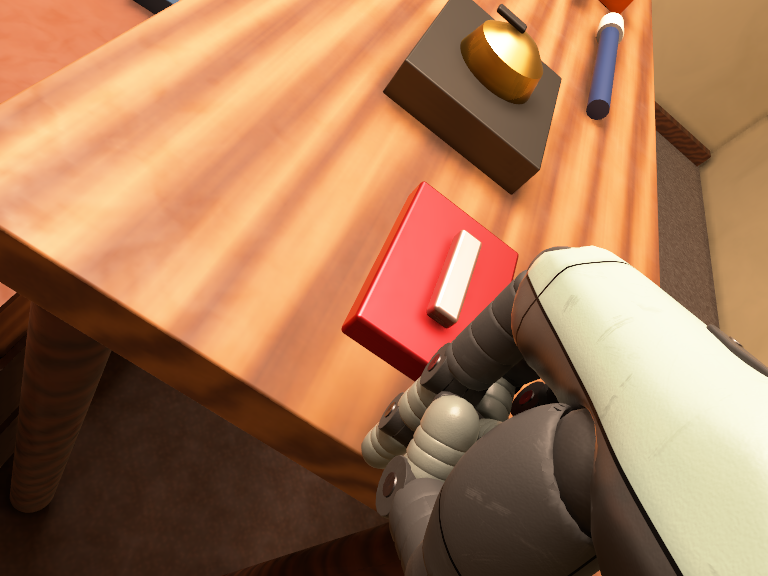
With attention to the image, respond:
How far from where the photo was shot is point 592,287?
4.47 inches

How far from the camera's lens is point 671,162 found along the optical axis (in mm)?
3072

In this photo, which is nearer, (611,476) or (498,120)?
(611,476)

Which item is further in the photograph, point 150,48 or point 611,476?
point 150,48

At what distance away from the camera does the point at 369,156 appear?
15.65 inches

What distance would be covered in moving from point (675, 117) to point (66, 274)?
11.795ft

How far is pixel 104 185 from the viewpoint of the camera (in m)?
0.276

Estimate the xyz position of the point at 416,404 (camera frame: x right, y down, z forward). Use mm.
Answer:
(10, 36, 167)

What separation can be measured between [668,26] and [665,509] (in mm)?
3465

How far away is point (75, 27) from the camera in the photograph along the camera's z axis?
24.72 inches

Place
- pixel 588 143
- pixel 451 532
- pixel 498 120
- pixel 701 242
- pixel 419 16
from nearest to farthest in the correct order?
pixel 451 532 → pixel 498 120 → pixel 419 16 → pixel 588 143 → pixel 701 242

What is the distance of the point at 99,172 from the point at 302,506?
36.56 inches

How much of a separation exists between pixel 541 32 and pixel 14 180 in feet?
2.109

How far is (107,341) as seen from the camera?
0.923 feet

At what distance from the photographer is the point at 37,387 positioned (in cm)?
44.7

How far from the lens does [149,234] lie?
27.6 centimetres

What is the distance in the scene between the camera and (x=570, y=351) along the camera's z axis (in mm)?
105

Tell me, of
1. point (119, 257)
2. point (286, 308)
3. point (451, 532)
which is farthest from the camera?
point (286, 308)

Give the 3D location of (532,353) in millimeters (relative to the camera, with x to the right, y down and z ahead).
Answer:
(33, 14, 120)

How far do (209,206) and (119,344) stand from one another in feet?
0.284

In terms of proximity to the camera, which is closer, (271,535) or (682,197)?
(271,535)

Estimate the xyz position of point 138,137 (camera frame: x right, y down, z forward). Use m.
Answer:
(-0.135, -0.083, 0.301)

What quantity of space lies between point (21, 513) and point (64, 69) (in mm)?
811
